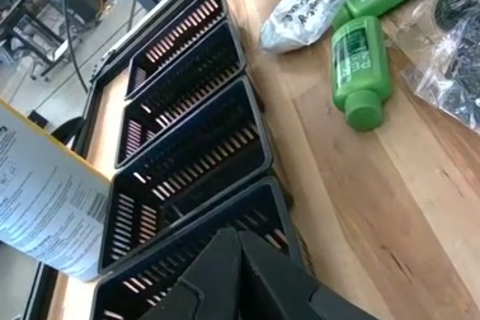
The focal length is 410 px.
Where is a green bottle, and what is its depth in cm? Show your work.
Pixel: (361, 73)
Edges: (334, 75), (389, 72)
Size in the image = √((389 − 334)² + (75 − 72)²) = 55 px
Actual size ≈ 3.6 cm
Depth = focal length × actual size / size in the image = 410 × 3.6 / 55 = 26.8 cm
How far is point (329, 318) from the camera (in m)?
0.062
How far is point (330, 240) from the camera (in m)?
0.247
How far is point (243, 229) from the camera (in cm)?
25.6
